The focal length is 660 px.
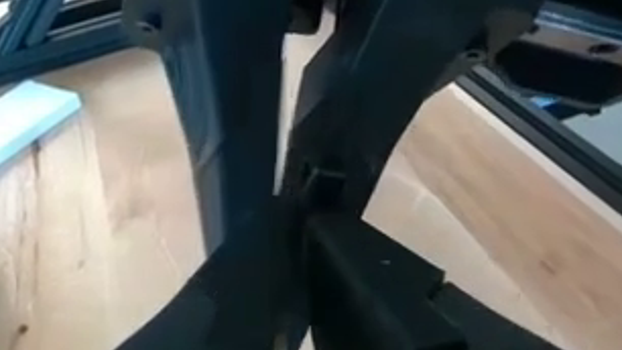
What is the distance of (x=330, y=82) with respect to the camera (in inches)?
4.92

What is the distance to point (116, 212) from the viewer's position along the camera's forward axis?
30.1 centimetres

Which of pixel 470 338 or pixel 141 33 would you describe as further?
pixel 141 33

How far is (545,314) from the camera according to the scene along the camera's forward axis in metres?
0.232

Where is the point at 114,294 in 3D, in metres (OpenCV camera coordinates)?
(-0.078, 0.047, 0.260)

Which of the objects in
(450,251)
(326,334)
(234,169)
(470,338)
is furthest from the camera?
(450,251)

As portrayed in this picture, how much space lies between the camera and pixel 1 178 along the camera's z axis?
33.4 centimetres

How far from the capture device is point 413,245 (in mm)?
264

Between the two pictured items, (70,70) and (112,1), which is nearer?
(70,70)

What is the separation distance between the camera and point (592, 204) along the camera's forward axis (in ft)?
0.885

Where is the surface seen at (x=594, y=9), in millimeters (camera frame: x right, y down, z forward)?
(60, -36, 145)

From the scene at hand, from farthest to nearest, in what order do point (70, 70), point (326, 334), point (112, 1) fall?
point (112, 1) → point (70, 70) → point (326, 334)

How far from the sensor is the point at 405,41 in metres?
0.121

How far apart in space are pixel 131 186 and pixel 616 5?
0.767 feet

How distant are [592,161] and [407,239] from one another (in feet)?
0.288

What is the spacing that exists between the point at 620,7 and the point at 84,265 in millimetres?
220

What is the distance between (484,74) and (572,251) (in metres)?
0.129

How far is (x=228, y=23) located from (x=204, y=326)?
64 mm

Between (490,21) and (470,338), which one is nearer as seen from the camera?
(470,338)

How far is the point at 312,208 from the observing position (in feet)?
0.341

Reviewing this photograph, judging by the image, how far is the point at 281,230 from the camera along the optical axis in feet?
0.302

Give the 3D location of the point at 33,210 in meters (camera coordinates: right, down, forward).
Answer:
(-0.135, 0.018, 0.308)

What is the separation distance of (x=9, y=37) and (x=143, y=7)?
0.332m
